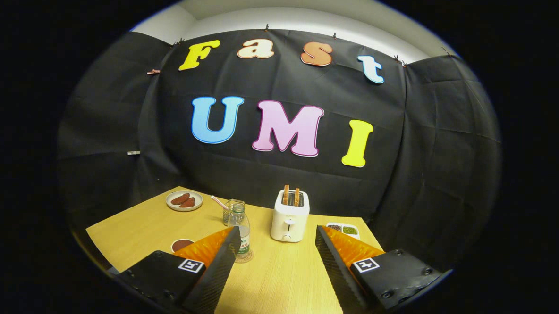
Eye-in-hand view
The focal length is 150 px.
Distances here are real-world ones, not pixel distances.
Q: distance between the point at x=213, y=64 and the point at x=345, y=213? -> 138 cm
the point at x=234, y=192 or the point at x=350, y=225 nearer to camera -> The point at x=350, y=225
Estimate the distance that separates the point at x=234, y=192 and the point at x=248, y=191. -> 9 cm
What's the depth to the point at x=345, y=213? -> 84 cm
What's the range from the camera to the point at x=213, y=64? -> 76 cm
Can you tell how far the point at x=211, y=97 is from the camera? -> 79 cm
